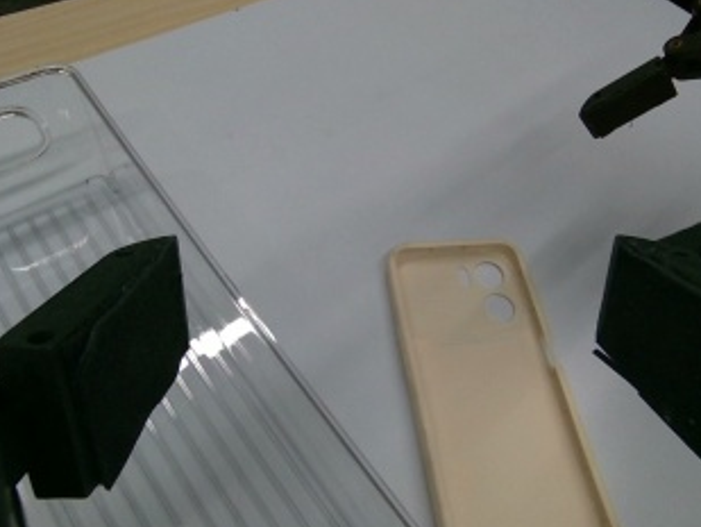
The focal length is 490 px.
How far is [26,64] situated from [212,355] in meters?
0.266

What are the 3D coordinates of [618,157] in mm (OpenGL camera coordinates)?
(198, 78, -357)

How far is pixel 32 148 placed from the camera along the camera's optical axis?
287 mm

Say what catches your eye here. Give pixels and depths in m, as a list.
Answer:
- tray (19, 216): 0.263 m
- case (495, 407): 0.246 m

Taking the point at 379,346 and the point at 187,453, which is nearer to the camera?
the point at 187,453

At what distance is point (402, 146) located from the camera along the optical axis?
0.331 metres

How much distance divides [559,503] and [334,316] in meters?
0.139

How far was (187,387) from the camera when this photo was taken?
23.0cm

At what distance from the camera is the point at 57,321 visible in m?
0.070

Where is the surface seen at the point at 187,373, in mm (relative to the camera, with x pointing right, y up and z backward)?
(-77, -52, -233)

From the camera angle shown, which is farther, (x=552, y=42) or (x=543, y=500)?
(x=552, y=42)

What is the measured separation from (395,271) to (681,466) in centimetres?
17.6

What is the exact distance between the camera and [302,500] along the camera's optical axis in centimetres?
21.2

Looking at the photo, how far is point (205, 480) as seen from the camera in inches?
8.29

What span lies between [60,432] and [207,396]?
0.554 feet

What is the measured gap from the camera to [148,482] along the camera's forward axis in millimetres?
207

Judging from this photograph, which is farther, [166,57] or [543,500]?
[166,57]

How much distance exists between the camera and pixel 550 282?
0.952 ft
